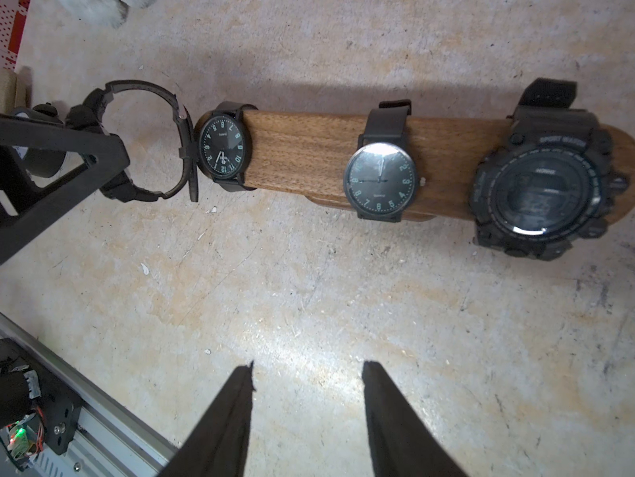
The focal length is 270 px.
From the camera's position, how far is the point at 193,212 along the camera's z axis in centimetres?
29.9

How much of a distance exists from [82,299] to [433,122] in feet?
1.482

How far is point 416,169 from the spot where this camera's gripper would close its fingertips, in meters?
0.106

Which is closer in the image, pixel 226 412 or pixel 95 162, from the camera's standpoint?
pixel 226 412

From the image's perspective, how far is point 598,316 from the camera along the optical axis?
18.9cm

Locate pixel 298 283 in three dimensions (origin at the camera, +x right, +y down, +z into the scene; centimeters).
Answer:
(-1.8, 4.0, 25.5)

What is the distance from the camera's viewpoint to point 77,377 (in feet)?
1.120

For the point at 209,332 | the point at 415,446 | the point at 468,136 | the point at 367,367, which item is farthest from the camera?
the point at 209,332

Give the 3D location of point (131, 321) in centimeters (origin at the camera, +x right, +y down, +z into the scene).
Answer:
(-22.9, 9.5, 31.8)

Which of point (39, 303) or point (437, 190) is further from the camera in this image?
point (39, 303)

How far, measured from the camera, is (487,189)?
129 millimetres

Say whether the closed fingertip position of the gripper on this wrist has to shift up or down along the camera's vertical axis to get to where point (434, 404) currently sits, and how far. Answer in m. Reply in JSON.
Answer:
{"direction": "down", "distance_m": 0.072}

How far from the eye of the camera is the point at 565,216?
122 mm

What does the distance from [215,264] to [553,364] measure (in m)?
0.294

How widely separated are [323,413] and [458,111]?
0.266 meters

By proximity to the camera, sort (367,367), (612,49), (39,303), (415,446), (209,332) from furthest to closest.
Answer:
(39,303) → (209,332) → (612,49) → (367,367) → (415,446)

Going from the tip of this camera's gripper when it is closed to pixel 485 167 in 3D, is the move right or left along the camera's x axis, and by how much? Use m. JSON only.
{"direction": "right", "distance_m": 0.082}

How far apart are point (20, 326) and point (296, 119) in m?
0.529

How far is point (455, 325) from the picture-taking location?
0.214m

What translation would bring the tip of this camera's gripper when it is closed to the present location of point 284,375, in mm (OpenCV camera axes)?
(-28, 71, 158)

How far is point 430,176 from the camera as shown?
0.487 feet

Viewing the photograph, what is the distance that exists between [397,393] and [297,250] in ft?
0.610

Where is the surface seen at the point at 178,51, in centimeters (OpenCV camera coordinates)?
(-17.3, -21.6, 32.0)

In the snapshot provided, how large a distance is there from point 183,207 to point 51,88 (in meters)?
0.340

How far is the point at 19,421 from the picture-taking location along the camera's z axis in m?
0.338

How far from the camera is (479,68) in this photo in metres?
0.219

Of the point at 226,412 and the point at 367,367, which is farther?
the point at 367,367
